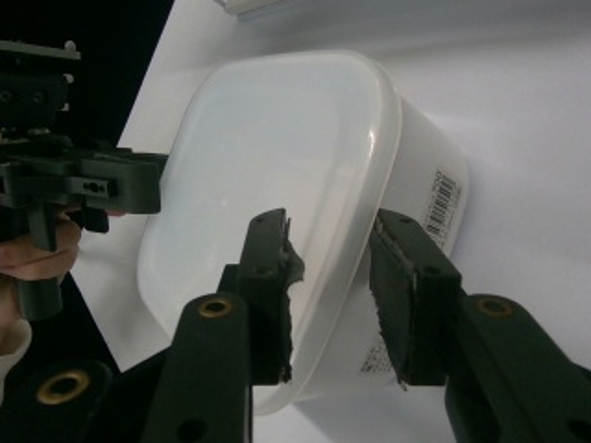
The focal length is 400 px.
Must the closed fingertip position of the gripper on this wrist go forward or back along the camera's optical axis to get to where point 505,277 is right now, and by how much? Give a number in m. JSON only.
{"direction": "forward", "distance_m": 0.021}

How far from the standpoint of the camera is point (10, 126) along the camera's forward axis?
234mm

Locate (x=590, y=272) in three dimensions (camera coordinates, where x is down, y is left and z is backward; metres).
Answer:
(0.015, -0.087, -0.117)

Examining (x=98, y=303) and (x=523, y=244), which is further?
(x=98, y=303)

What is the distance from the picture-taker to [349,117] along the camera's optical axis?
4.21 inches

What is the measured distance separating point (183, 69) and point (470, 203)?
0.335 m

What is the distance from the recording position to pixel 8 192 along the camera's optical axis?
0.184m

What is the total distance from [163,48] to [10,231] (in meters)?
0.308

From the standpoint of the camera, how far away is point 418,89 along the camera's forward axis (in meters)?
0.180

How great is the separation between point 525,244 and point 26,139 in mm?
264

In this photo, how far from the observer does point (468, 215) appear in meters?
0.148

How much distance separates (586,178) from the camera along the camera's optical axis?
0.124 m

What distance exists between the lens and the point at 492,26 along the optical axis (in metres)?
0.160

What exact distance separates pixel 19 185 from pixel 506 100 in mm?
208

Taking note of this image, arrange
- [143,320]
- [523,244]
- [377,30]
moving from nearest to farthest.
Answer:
[523,244], [377,30], [143,320]

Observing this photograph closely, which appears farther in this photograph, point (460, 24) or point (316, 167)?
point (460, 24)

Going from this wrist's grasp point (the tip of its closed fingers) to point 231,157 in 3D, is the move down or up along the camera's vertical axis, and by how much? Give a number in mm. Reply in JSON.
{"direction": "up", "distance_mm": 33}

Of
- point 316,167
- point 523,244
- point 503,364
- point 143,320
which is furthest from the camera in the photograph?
point 143,320

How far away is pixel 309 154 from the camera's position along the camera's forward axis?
11.8 cm

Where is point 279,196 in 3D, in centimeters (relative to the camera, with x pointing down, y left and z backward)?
(-0.8, 0.5, -12.6)

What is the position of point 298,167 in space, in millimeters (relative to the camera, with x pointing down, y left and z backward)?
(-16, -1, -121)

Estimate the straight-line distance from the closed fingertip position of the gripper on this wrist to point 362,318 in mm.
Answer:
24

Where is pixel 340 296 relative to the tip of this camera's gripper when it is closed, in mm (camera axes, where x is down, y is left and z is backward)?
(12, -2, 12)

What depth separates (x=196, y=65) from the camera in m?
0.376

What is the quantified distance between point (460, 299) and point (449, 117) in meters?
0.113

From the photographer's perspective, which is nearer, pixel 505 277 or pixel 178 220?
pixel 505 277

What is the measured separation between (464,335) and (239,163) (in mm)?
114
